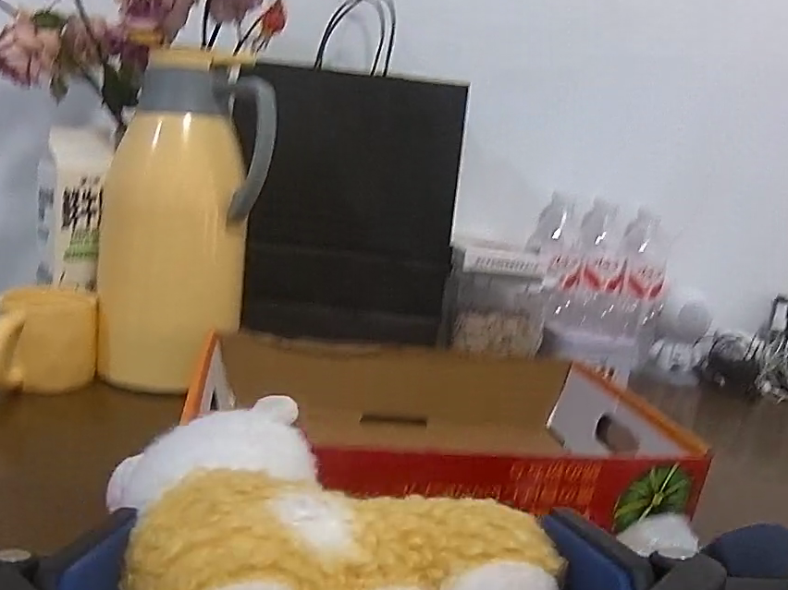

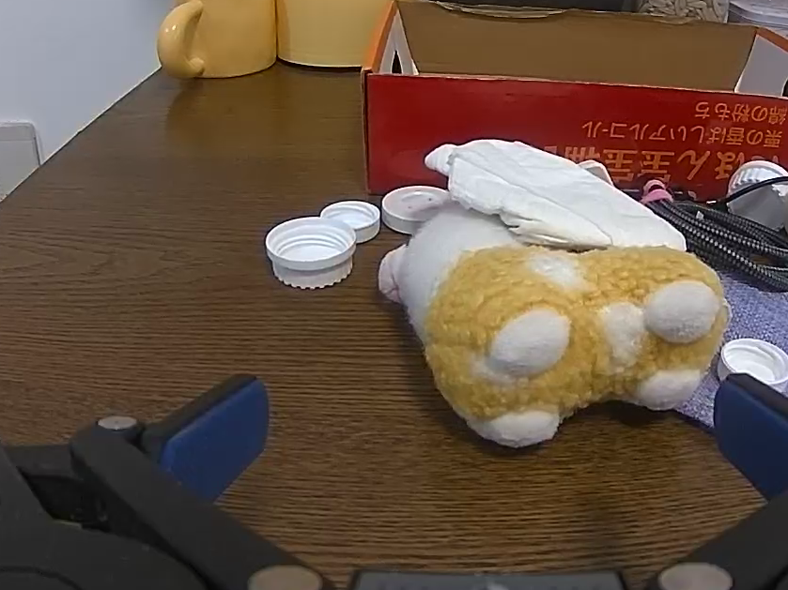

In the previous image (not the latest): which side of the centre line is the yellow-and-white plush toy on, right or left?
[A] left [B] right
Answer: A
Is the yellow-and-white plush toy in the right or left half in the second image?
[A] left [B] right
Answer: B
